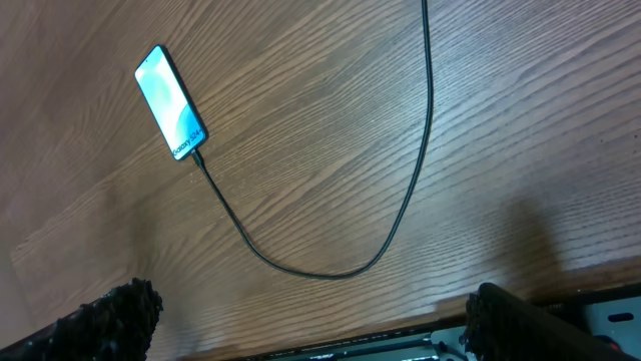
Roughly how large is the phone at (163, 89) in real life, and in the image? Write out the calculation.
True size: about 15.7 cm
Edges: (147, 56), (193, 149)
Size in the image = sqrt((193 - 147)^2 + (149 - 56)^2) = 104 px
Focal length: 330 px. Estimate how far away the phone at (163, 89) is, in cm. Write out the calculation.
Depth = focal length * true size / size in the image = 330 * 15.7 / 104 = 49.8 cm
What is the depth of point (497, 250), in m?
0.31
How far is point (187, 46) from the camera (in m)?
0.45
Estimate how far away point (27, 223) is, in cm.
74.8
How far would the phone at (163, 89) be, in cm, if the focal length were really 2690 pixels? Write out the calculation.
Depth = focal length * true size / size in the image = 2690 * 15.7 / 104 = 406.1 cm
